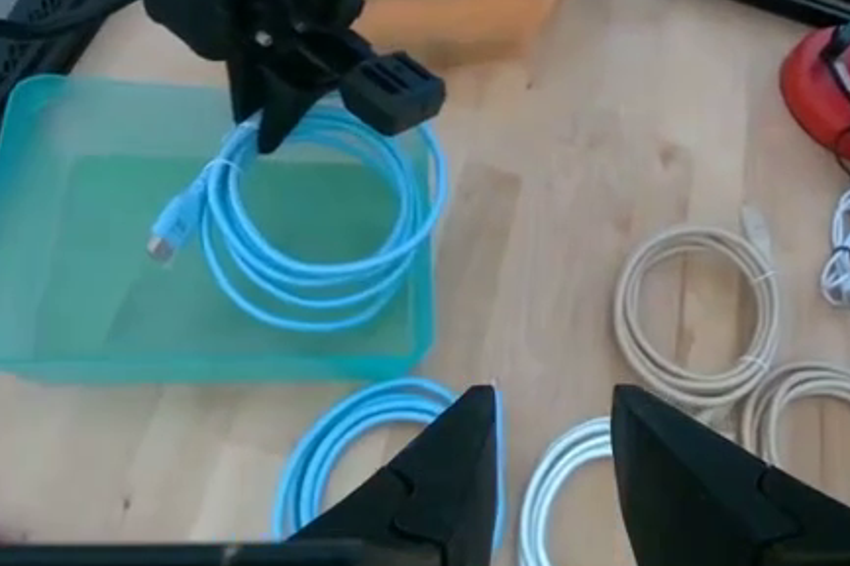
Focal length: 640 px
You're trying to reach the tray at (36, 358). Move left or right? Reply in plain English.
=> The lateral correction needed for the tray at (36, 358) is to the left.
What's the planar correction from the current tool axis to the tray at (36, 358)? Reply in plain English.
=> The in-plane displacement from the gripper axis to the tray at (36, 358) amounts to 290 mm left and 112 mm down.
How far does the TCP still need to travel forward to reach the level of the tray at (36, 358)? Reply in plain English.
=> To be level with the tray at (36, 358), the gripper must still advance 252 mm.
